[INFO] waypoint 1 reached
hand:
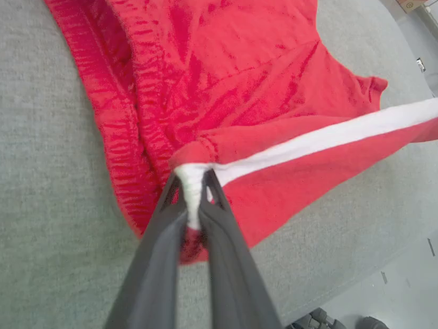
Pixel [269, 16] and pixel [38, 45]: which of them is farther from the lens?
When pixel [269, 16] and pixel [38, 45] are compared by camera distance, the farther is pixel [269, 16].

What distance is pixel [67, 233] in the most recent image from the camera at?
Pixel [67, 233] in the most recent image lies at roughly 4.4 in from the camera.

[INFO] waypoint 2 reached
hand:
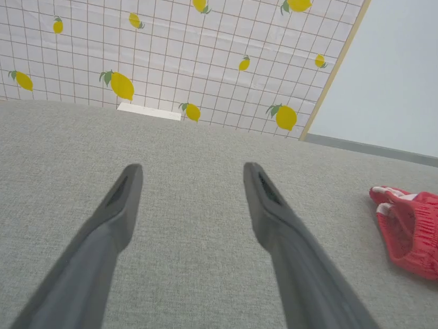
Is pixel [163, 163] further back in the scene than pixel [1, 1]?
no

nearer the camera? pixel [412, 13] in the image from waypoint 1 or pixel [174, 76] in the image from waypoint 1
For pixel [412, 13] in the image from waypoint 1 versus pixel [174, 76] in the image from waypoint 1, closer to the camera is pixel [174, 76] in the image from waypoint 1.

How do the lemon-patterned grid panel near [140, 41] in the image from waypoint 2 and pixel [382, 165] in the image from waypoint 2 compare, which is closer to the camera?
Of the two, the lemon-patterned grid panel near [140, 41] in the image from waypoint 2 and pixel [382, 165] in the image from waypoint 2, the one nearest the camera is pixel [382, 165] in the image from waypoint 2.

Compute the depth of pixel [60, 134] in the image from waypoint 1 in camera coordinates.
The distance from the camera to pixel [60, 134] in the image from waypoint 1 is 4.5 in.

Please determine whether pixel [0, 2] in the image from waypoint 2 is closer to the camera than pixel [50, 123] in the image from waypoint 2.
no

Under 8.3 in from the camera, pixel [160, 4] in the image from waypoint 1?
yes

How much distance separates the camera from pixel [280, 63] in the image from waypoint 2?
Looking through the camera, pixel [280, 63] in the image from waypoint 2 is about 33.1 in away.

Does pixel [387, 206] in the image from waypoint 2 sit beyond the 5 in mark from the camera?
yes

